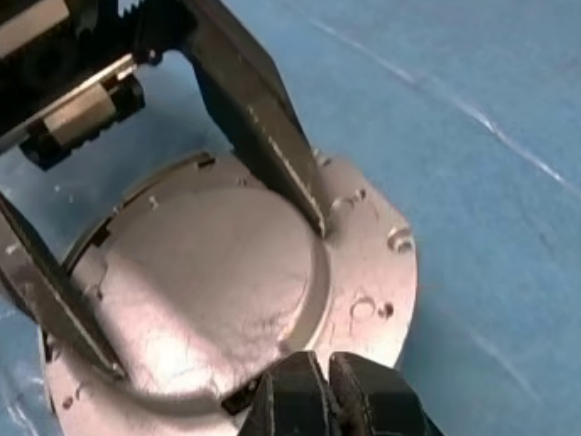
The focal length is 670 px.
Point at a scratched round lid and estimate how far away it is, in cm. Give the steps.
Location: (208, 281)
Edges: (59, 423), (380, 194)
Span in the image = sqrt((380 - 59)**2 + (423 - 194)**2) = 394 px
Actual span ~ 9.5 cm
Depth = focal length * actual span / span in the image = 670 * 9.5 / 394 = 16.2 cm
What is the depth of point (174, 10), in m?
0.170
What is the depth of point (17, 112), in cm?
16.9
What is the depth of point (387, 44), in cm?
25.9
